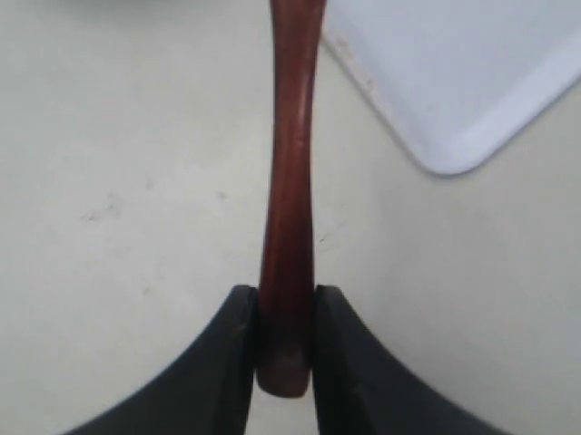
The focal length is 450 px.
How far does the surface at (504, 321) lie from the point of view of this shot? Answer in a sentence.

The distance between the lens and the surface at (504, 321) is 329mm.

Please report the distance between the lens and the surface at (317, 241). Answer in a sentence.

The photo places the surface at (317, 241) at a depth of 269mm.

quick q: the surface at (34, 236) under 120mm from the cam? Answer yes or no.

no

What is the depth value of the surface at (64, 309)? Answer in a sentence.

The range from the camera to the surface at (64, 309) is 247mm.

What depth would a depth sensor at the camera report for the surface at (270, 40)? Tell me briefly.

Measured from the camera, the surface at (270, 40) is 221mm away.

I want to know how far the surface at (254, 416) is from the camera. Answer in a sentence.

In camera coordinates, the surface at (254, 416) has a depth of 310mm.

